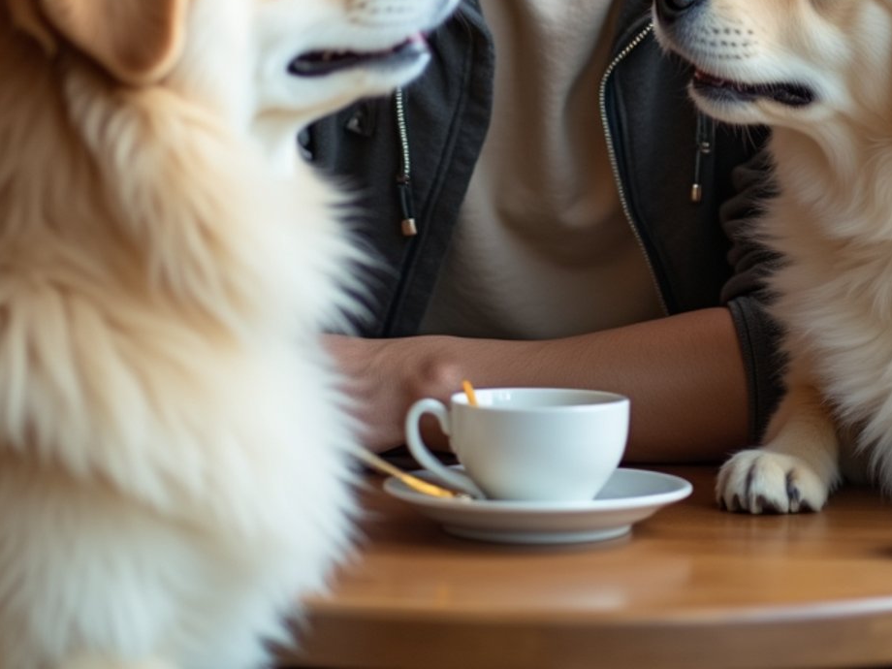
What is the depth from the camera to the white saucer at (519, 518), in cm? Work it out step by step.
Edge pixels: (398, 501), (692, 486)
Real span across the line of sight ≈ 13.4 cm
Apparent span = √((692 - 398)² + (501 - 486)²) = 294 px
Focal length ≈ 3710 px
Depth = focal length · real span / apparent span = 3710 · 13.4 / 294 = 169.1 cm
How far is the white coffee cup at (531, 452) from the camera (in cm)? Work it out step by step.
Edge pixels: (405, 436), (626, 445)
Real span across the line of sight ≈ 10.1 cm
Apparent span = √((626 - 405)² + (445 - 436)²) = 221 px
Depth = focal length · real span / apparent span = 3710 · 10.1 / 221 = 169.6 cm
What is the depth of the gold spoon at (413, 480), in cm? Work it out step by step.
Edge pixels: (357, 449), (469, 498)
Real span across the line of sight ≈ 5.8 cm
Apparent span = √((469 - 357)² + (498 - 449)²) = 122 px
Depth = focal length · real span / apparent span = 3710 · 5.8 / 122 = 176.4 cm
